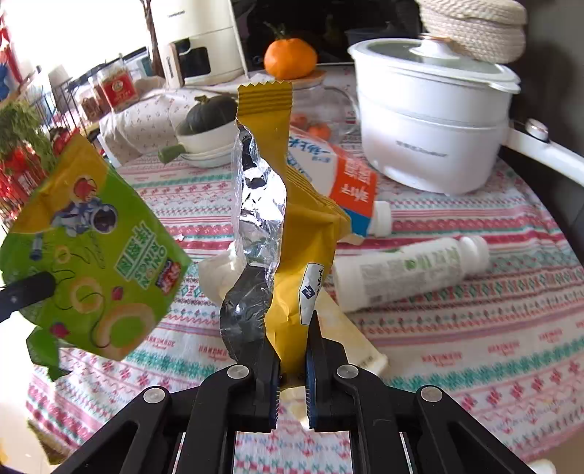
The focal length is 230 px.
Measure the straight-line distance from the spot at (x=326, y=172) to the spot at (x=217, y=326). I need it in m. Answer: 0.184 metres.
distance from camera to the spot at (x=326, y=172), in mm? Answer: 242 millimetres.
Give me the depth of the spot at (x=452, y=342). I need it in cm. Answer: 19.2 centimetres.
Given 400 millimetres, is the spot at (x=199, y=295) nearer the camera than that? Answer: Yes.
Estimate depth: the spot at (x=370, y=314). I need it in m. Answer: 0.226 metres.
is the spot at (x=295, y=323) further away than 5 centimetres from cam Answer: Yes.
